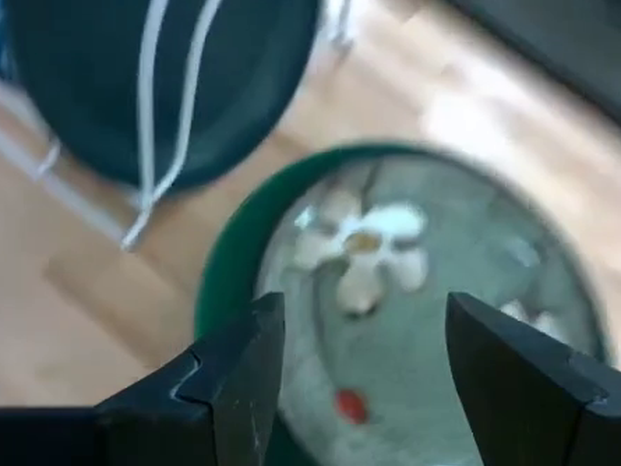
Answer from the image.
> Measure how far the spot at column 6, row 322 and the spot at column 355, row 101 are from each other. [metres]
It's about 0.276 metres.
> When you look at this picture and think about how far things are from the camera, which would you say is nearer, the spot at column 6, row 322 or the spot at column 384, row 56?
The spot at column 6, row 322 is the nearer one.
> What's the spatial distance between the spot at column 561, row 256 and the spot at column 537, row 307 in metres?
The distance is about 0.044 metres.
> I'm wondering how far the spot at column 286, row 243 is from the spot at column 384, row 56. [metres]
Just about 0.215 metres.
> Distance of the spot at column 561, row 256 from camera < 0.37 metres? True or false?
true
> Less than 0.14 metres between the lens and the spot at column 286, row 243? True or false?
false
